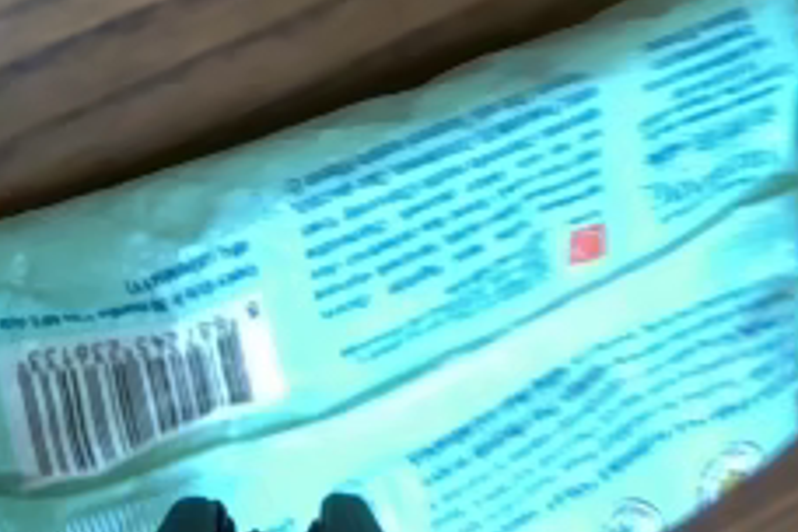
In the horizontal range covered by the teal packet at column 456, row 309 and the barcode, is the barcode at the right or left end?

Left.

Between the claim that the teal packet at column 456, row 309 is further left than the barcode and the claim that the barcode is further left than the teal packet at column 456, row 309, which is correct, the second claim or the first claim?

The second claim.

